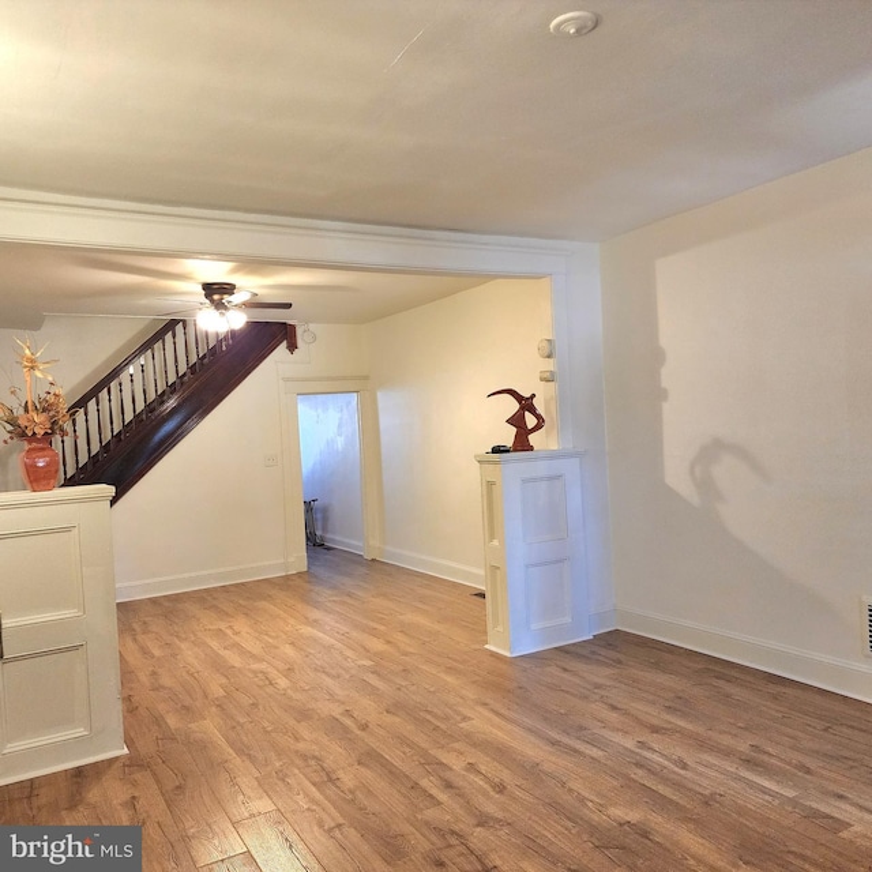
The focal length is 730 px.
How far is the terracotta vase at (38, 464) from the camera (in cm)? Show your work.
Opposite edges: (40, 437), (40, 492)
Physical size ≈ 25.4 cm
Size in the image = 492 − 437 = 55 px
Distance from the camera = focal length × physical size / size in the image = 730 × 25.4 / 55 = 337.1 cm
